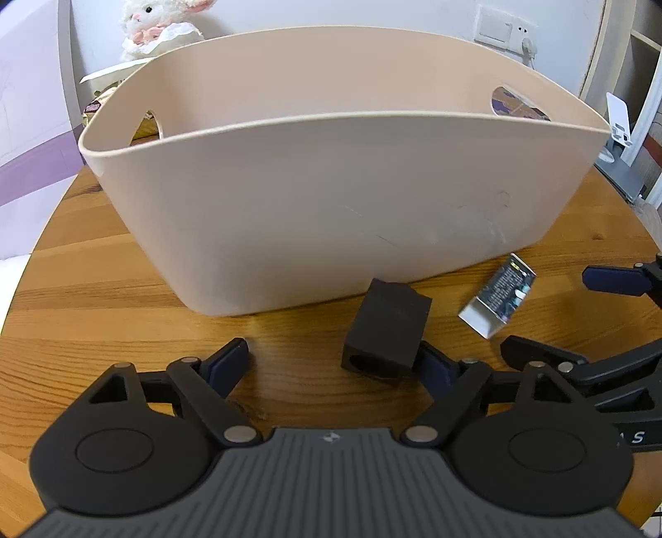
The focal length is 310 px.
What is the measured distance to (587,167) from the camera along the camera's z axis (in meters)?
0.13

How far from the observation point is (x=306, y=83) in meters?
0.24

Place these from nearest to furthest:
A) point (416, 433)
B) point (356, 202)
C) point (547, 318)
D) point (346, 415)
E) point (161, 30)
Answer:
point (416, 433)
point (356, 202)
point (346, 415)
point (547, 318)
point (161, 30)

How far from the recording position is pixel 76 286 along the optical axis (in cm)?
18.2

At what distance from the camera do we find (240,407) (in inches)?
5.56

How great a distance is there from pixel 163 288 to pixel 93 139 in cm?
11.7

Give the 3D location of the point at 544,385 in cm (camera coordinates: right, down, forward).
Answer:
(6.9, 3.7, 7.8)

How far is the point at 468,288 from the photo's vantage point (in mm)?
188

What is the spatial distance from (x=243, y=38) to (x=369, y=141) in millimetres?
205

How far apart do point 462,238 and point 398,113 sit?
0.299 feet

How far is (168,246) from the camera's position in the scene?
10.7 cm

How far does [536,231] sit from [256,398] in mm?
206

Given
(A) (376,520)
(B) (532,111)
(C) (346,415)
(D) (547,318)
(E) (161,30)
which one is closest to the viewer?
(A) (376,520)

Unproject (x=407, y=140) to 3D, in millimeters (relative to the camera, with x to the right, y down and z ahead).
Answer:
(23, -40, 88)

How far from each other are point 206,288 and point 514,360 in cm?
16.4

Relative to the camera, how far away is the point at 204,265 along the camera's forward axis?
12.0 centimetres

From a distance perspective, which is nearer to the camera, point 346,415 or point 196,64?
point 346,415

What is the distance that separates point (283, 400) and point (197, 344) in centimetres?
6.0

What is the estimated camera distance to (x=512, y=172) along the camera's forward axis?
11.3 centimetres

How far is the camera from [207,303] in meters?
0.15

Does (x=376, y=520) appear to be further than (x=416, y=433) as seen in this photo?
No

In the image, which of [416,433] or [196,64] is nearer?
[416,433]

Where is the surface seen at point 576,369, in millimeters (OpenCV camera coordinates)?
(104, 42, 96)
